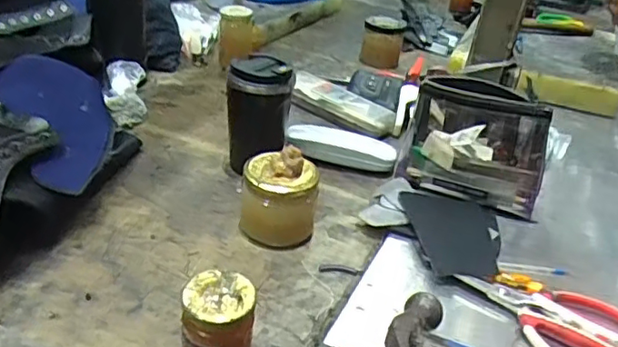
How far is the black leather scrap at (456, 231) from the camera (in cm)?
67.4
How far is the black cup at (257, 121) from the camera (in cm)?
75.0
